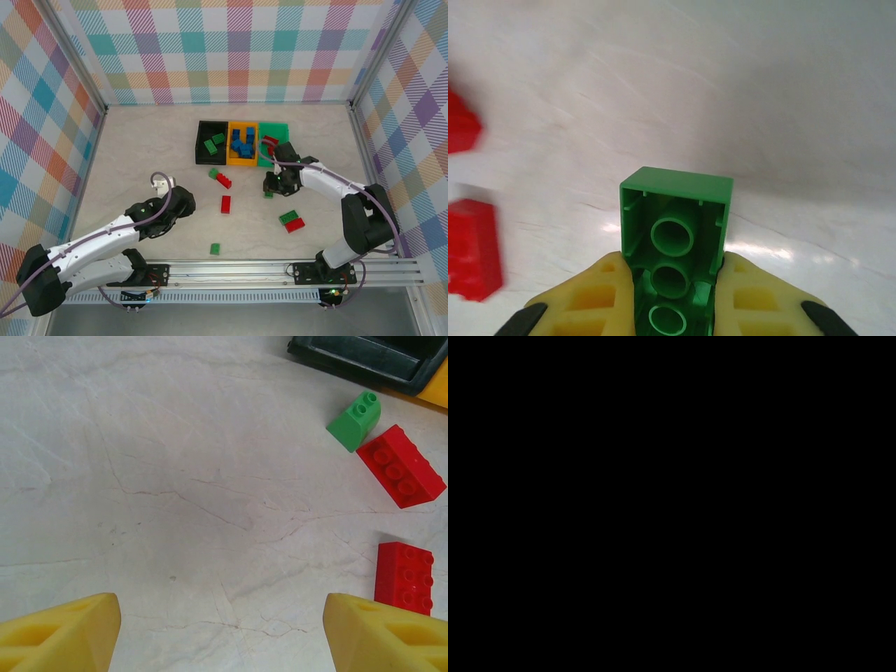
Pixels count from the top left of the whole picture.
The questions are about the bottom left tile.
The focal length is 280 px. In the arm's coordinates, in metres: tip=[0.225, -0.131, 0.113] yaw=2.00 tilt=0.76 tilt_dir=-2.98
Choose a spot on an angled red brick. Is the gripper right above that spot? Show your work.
Angled red brick: pixel (400, 465)
Spot straight below the gripper: (186, 596)
Offset right in the image ≈ 0.163 m
Offset up in the image ≈ 0.096 m
Image right, in the arm's axes = (cos(yaw), sin(yaw)) = (cos(2.00), sin(2.00)) = (-0.416, 0.909)
Image up, in the arm's axes = (-sin(yaw), cos(yaw)) = (-0.909, -0.416)
Move = offset right * image right + offset up * image up = 0.163 * (-0.416, 0.909) + 0.096 * (-0.909, -0.416) = (-0.155, 0.108) m
Target = tip + move = (0.225, -0.131) + (-0.155, 0.108) = (0.070, -0.023) m
Length of the move = sqrt((-0.155)^2 + 0.108^2) = 0.189 m
Lined up (within 0.02 m)? 0.189 >= 0.02, so no
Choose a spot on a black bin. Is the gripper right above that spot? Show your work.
Black bin: pixel (357, 357)
Spot straight below the gripper: (186, 596)
Offset right in the image ≈ 0.128 m
Offset up in the image ≈ 0.182 m
Image right, in the arm's axes = (cos(yaw), sin(yaw)) = (cos(2.00), sin(2.00)) = (-0.416, 0.909)
Image up, in the arm's axes = (-sin(yaw), cos(yaw)) = (-0.909, -0.416)
Move = offset right * image right + offset up * image up = 0.128 * (-0.416, 0.909) + 0.182 * (-0.909, -0.416) = (-0.219, 0.041) m
Target = tip + move = (0.225, -0.131) + (-0.219, 0.041) = (0.006, -0.090) m
Length of the move = sqrt((-0.219)^2 + 0.041^2) = 0.223 m
Lined up (within 0.02 m)? 0.223 >= 0.02, so no
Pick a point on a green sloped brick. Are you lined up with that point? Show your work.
Green sloped brick: pixel (356, 421)
Spot straight below the gripper: (186, 596)
Offset right in the image ≈ 0.124 m
Offset up in the image ≈ 0.128 m
Image right, in the arm's axes = (cos(yaw), sin(yaw)) = (cos(2.00), sin(2.00)) = (-0.416, 0.909)
Image up, in the arm's axes = (-sin(yaw), cos(yaw)) = (-0.909, -0.416)
Move = offset right * image right + offset up * image up = 0.124 * (-0.416, 0.909) + 0.128 * (-0.909, -0.416) = (-0.168, 0.059) m
Target = tip + move = (0.225, -0.131) + (-0.168, 0.059) = (0.057, -0.072) m
Length of the move = sqrt((-0.168)^2 + 0.059^2) = 0.178 m
Lined up (within 0.02 m)? 0.178 >= 0.02, so no
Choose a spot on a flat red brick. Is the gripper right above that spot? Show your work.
Flat red brick: pixel (405, 578)
Spot straight below the gripper: (186, 596)
Offset right in the image ≈ 0.152 m
Offset up in the image ≈ 0.010 m
Image right, in the arm's axes = (cos(yaw), sin(yaw)) = (cos(2.00), sin(2.00)) = (-0.416, 0.909)
Image up, in the arm's axes = (-sin(yaw), cos(yaw)) = (-0.909, -0.416)
Move = offset right * image right + offset up * image up = 0.152 * (-0.416, 0.909) + 0.010 * (-0.909, -0.416) = (-0.072, 0.134) m
Target = tip + move = (0.225, -0.131) + (-0.072, 0.134) = (0.153, 0.003) m
Length of the move = sqrt((-0.072)^2 + 0.134^2) = 0.152 m
Lined up (within 0.02 m)? 0.152 >= 0.02, so no
